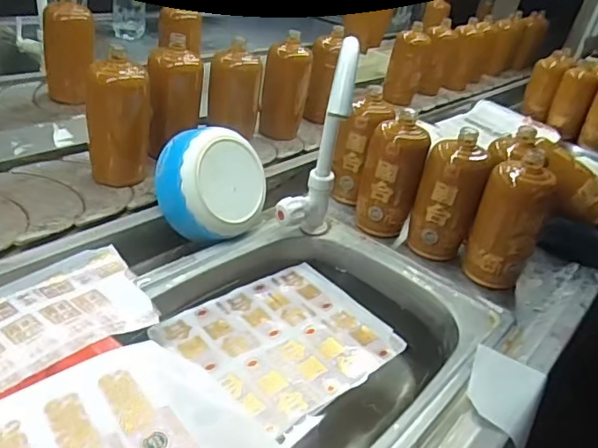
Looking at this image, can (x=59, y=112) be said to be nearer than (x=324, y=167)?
No

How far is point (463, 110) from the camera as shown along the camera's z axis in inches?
55.17

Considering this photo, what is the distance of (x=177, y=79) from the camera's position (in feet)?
2.65

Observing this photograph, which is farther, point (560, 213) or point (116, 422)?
point (560, 213)

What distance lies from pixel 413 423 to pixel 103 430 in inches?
11.11

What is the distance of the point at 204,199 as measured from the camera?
0.68 meters

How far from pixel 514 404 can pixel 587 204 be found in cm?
42.7

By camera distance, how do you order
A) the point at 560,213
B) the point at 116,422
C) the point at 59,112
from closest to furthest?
the point at 116,422, the point at 560,213, the point at 59,112

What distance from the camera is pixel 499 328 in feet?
2.16

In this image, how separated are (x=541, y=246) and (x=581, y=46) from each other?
1.25 metres

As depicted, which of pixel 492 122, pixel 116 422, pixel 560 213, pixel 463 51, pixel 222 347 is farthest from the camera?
pixel 463 51

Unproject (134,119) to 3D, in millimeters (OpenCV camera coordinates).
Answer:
(-227, -145, 728)

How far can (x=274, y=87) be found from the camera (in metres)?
0.97

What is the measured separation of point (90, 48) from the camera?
961 millimetres

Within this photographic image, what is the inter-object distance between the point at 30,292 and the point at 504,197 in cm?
58.1

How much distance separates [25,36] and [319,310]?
3.151 feet

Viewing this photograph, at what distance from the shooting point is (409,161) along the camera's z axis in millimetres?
766

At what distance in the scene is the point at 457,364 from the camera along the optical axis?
1.952 ft

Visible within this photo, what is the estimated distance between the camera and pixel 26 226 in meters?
0.65

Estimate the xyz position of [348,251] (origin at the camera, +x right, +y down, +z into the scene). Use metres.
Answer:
(0.072, 0.041, 0.788)

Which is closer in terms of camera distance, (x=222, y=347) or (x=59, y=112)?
(x=222, y=347)

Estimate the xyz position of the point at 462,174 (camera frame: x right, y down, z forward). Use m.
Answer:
(0.216, -0.066, 0.720)

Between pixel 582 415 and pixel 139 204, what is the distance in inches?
50.65
